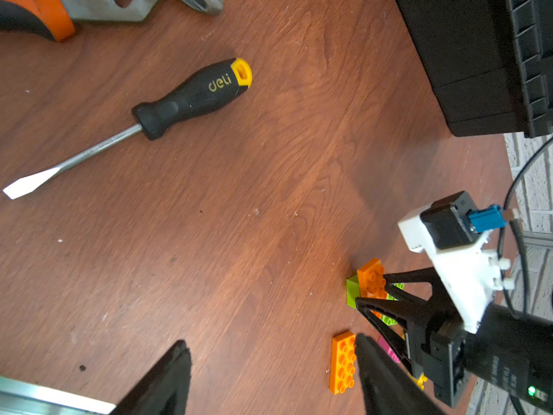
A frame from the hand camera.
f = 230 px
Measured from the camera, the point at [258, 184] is 216 mm away.
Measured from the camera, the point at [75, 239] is 149 mm away.
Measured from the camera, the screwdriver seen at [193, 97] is 159 mm away.
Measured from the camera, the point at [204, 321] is 197 mm away.
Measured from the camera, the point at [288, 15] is 221 mm away.
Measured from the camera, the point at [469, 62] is 307 mm away.
